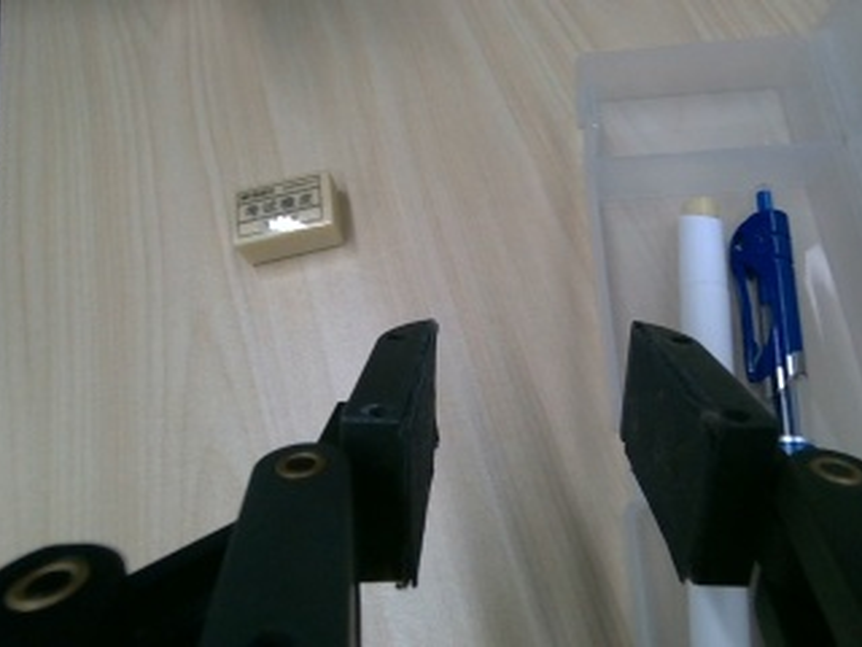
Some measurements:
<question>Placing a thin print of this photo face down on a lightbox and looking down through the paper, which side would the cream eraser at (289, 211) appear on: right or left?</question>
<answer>right</answer>
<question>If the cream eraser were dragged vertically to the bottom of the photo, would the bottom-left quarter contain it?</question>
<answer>yes</answer>
